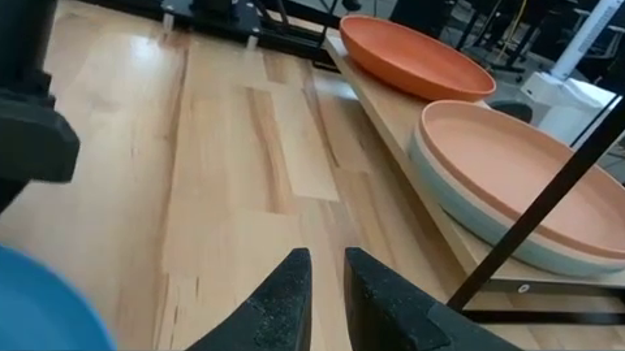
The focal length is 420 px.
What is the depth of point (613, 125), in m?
0.194
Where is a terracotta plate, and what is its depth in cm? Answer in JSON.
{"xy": [431, 82], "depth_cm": 43.0}
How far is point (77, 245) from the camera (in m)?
0.239
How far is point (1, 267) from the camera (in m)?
0.188
